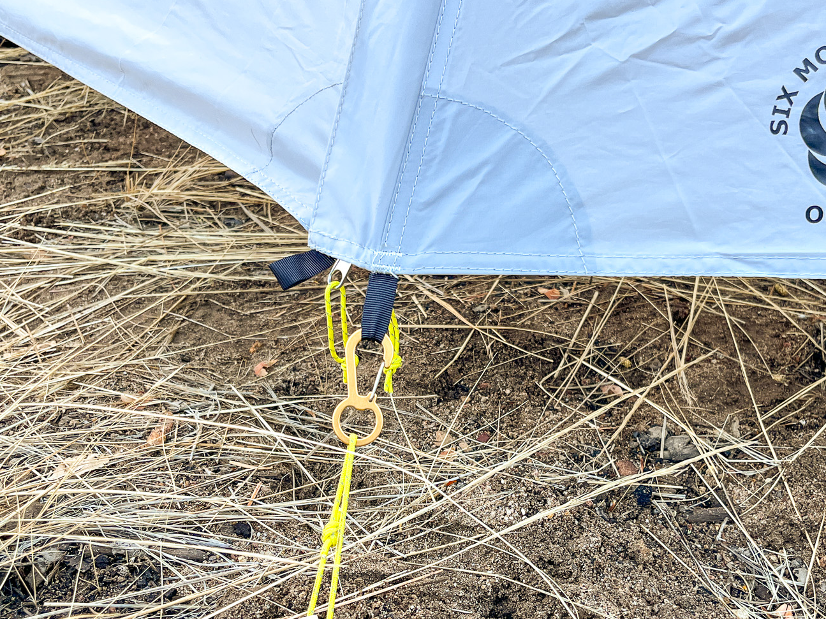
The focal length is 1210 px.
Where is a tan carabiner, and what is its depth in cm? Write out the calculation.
Location: (354, 390)
Edges: (354, 444), (361, 334)
Apparent size = sqrt((361 - 354)^2 + (444 - 334)^2) = 110 px
True size ≈ 5.4 cm
Depth = focal length * true size / apparent size = 1210 * 5.4 / 110 = 59.4 cm
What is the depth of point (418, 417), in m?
0.792
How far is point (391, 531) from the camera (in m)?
0.711
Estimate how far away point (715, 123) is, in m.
0.650
